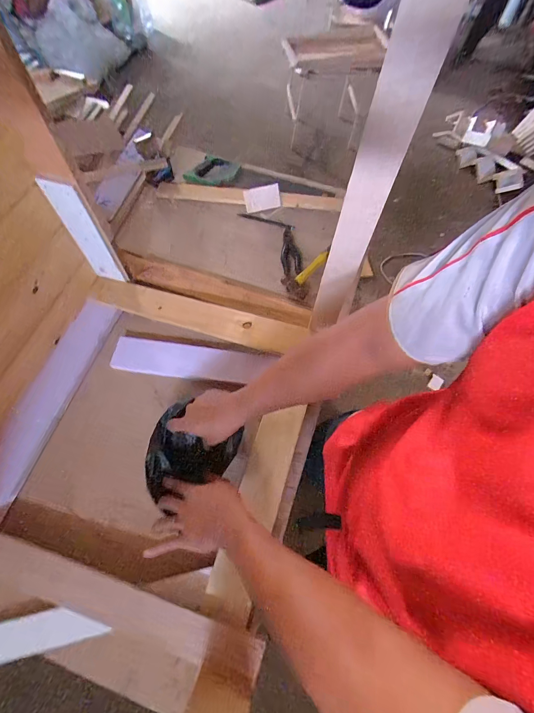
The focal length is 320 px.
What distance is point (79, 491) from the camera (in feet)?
2.111

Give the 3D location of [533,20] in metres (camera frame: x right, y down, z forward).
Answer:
(0.241, -0.303, 0.289)

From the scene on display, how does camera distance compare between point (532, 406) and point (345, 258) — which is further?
point (345, 258)

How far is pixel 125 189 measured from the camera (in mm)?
960

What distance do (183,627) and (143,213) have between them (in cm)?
106.2

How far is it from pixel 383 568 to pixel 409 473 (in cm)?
9.9

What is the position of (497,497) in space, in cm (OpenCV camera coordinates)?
(17.3, 10.5, 23.9)

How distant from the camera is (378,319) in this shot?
1.385 ft

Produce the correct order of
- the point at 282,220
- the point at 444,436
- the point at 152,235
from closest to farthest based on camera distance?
the point at 444,436
the point at 282,220
the point at 152,235

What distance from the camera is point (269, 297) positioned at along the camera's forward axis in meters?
0.782

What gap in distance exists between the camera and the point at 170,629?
49.1cm

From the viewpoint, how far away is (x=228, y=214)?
93.4 cm

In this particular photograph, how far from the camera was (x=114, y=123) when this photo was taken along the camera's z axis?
3.768 feet

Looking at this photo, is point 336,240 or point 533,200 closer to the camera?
point 533,200

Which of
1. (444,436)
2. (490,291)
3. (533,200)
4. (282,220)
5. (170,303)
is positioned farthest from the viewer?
(282,220)

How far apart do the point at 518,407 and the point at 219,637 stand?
0.526 meters

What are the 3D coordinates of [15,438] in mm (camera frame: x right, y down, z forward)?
(-530, 173, 674)

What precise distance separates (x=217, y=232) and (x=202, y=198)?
5.14 inches

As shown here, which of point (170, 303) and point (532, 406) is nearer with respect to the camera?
point (532, 406)

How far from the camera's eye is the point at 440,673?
0.763 feet

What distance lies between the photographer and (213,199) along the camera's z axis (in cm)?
90.9

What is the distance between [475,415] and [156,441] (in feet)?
1.662

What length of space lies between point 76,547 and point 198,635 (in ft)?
0.884
